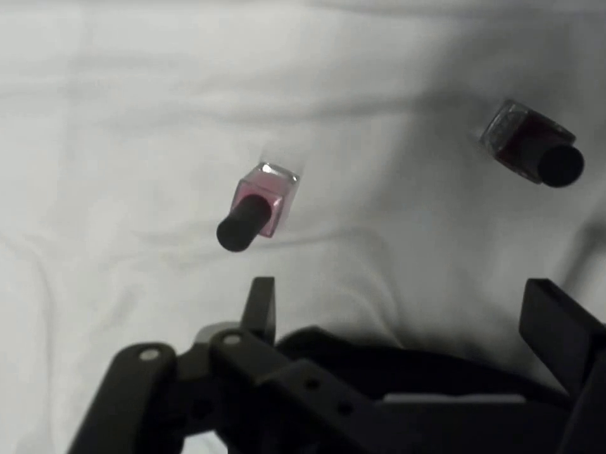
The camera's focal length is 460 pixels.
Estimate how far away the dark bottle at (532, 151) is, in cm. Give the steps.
Physical size ≈ 2.9 cm
Edges: (518, 174), (553, 120)
Apparent size = √((553 − 518)² + (174 − 120)²) = 64 px
Depth = focal length × physical size ÷ apparent size = 460 × 2.9 ÷ 64 = 20.8 cm
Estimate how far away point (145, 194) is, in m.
0.31
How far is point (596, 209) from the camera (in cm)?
26.0
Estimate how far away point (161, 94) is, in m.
0.28
